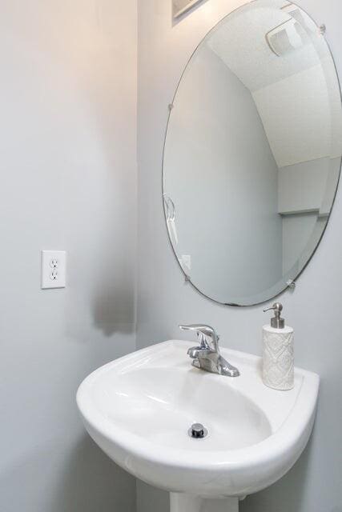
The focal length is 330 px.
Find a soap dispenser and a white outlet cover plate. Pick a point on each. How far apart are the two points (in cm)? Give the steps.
Soap dispenser: at (278, 352), depth ≈ 70.2 cm
White outlet cover plate: at (54, 269), depth ≈ 93.9 cm
Offset in the image plane ≈ 58.8 cm
Depth offset = 93.9 - 70.2 = 23.7 cm
Distance = sqrt(offset in the image plane^2 + depth offset^2) = sqrt(58.8^2 + 23.7^2) = 63.4 cm
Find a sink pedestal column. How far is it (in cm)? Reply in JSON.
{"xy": [201, 504], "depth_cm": 69.3}
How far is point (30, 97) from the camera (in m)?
0.893
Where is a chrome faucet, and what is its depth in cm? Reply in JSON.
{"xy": [209, 352], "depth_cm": 82.0}
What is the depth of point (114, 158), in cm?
112.5
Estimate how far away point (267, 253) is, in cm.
85.4
